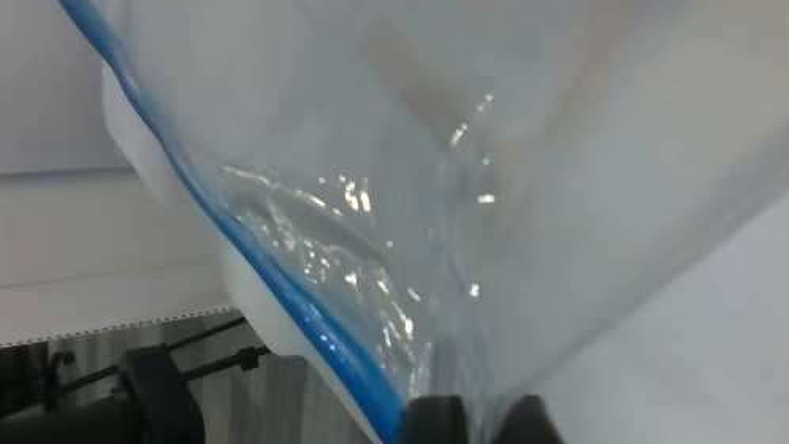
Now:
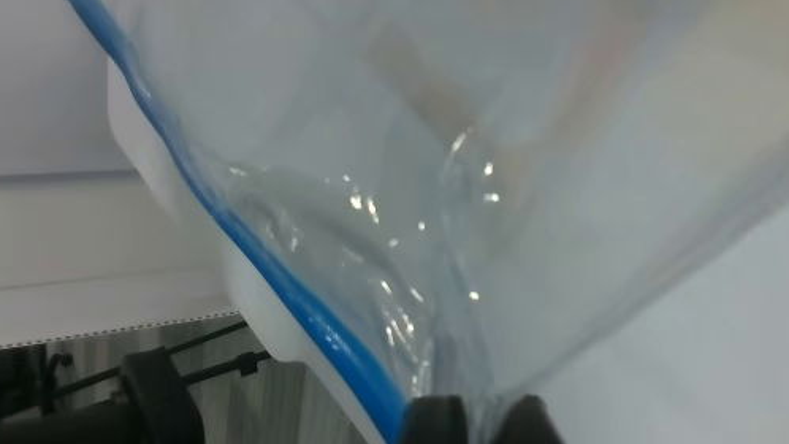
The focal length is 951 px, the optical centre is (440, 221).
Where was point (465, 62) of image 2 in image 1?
[458, 53]
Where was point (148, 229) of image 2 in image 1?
[146, 226]
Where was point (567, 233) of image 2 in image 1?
[563, 223]
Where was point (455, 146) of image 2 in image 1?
[453, 141]
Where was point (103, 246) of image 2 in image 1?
[102, 244]
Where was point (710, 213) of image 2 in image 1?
[705, 200]
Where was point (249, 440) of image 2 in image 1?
[252, 435]
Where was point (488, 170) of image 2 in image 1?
[487, 163]
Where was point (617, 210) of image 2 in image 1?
[611, 199]
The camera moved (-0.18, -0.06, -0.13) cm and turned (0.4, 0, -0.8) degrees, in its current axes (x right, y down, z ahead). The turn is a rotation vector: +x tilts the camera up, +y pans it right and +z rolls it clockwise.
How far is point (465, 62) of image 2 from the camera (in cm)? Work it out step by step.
In image 1: (458, 53)
Lens distortion: small
With the camera's turn undone = (458, 53) rotated by (-0.4, 0, 0.8) degrees = (460, 60)
Disparity in x = 460 - 465 = -5 px, too small to triangulate
Depth: about 37.1 cm
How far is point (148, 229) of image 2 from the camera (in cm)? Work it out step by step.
In image 1: (146, 226)
Lens distortion: small
With the camera's turn undone = (146, 226) rotated by (-0.4, 0, 0.8) degrees = (146, 229)
Disparity in x = 146 - 148 = -2 px, too small to triangulate
Depth: about 139.6 cm
